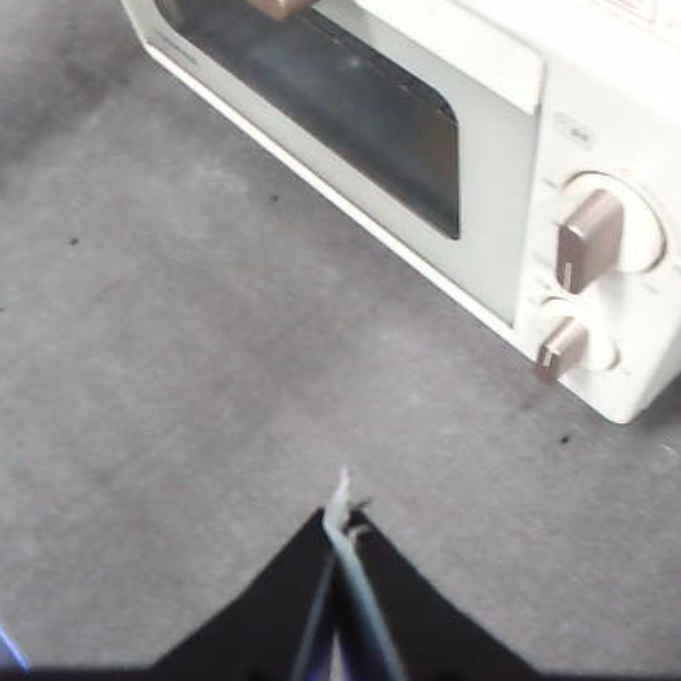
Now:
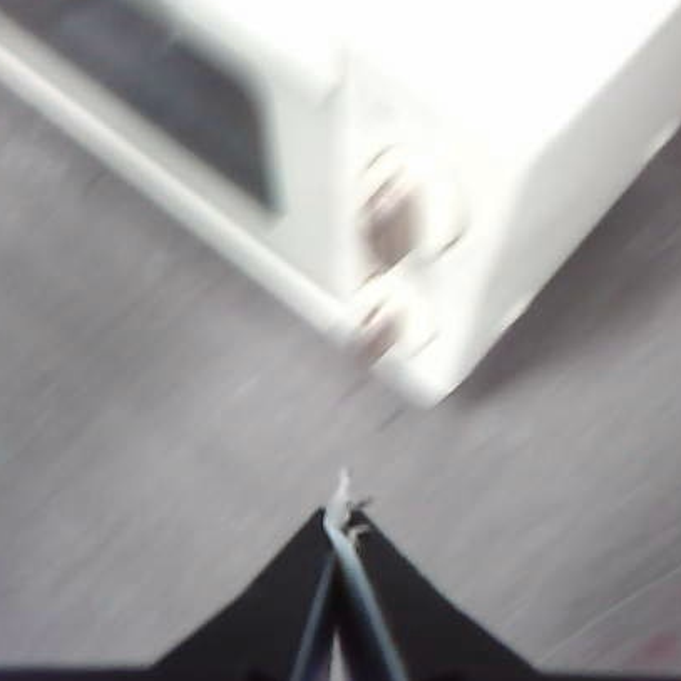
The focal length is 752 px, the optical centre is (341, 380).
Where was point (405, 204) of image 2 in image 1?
[597, 231]
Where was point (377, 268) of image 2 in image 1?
[559, 292]
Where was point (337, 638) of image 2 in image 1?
on the gripper
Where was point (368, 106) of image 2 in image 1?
[569, 126]
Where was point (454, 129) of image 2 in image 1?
[665, 149]
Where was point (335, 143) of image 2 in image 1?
[527, 162]
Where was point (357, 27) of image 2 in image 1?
[564, 47]
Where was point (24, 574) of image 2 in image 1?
[197, 568]
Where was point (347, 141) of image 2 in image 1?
[540, 161]
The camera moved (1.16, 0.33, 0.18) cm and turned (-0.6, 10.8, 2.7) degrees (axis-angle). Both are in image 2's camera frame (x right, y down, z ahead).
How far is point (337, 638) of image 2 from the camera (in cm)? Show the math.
Match in image 1: it moves with the camera, so can't triangulate
Depth ≈ 12.2 cm
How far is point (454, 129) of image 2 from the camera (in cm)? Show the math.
Match in image 1: (665, 149)
Lens distortion: small
Without the rotation = (665, 149) rotated by (0.6, -10.8, -2.7) degrees = (498, 143)
Shift in x = 498 - 454 = 44 px
Pixels from centre = 498 - 341 = 157 px
Depth = (focal length * move right - pixels from centre * move ahead) / shift = (752 * 1.16 - 157 * 0.18) / 44 = (872.32 - 28.26) / 44 = 844.06 / 44 = 19.2 cm
